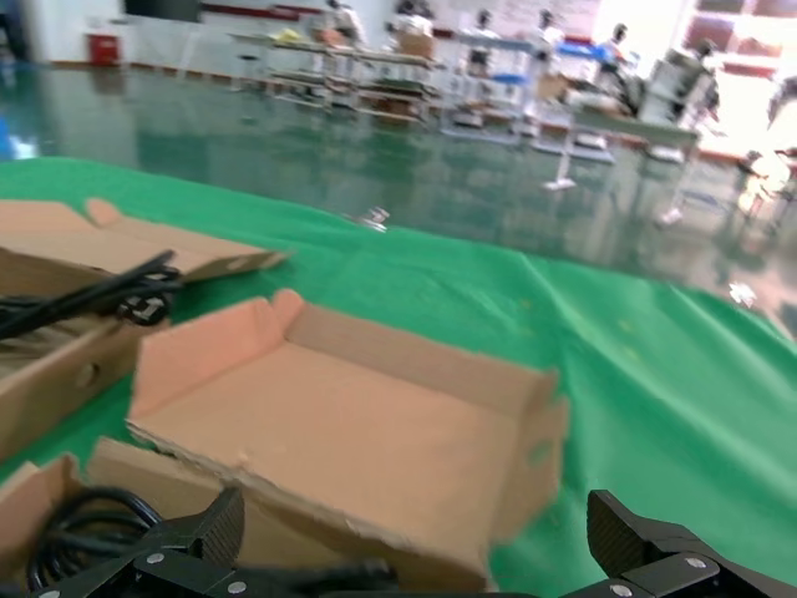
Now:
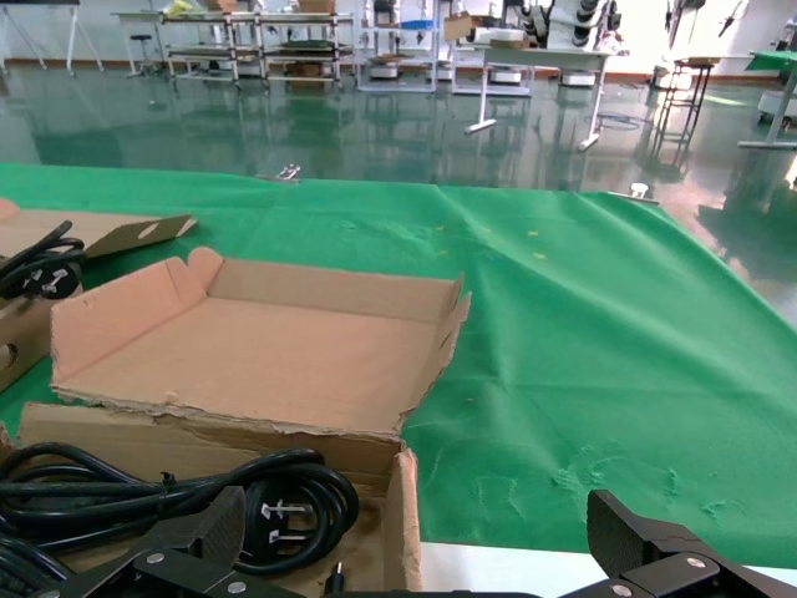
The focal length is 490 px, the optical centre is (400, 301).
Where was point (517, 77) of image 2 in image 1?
[601, 142]
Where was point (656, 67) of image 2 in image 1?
[751, 152]
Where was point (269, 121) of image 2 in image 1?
[350, 149]
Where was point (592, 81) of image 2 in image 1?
[679, 157]
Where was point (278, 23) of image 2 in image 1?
[375, 60]
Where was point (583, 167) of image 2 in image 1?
[657, 241]
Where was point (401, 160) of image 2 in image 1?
[473, 207]
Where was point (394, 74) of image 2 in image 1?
[477, 122]
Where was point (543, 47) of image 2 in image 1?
[635, 118]
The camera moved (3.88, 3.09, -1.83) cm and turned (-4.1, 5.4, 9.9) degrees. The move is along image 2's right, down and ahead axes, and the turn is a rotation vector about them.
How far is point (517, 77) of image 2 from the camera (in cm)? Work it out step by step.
Match in image 1: (601, 142)
Lens distortion: small
Without the rotation = (601, 142) rotated by (4.1, -5.4, -9.9) degrees = (521, 79)
Shift in x = 521 - 517 = 4 px, too small to triangulate
Estimated depth ~ 409.5 cm
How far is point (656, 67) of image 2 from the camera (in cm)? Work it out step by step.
Match in image 1: (751, 152)
Lens distortion: small
Without the rotation = (751, 152) rotated by (4.1, -5.4, -9.9) degrees = (662, 70)
Shift in x = 662 - 656 = 6 px, too small to triangulate
Estimated depth ~ 389.4 cm
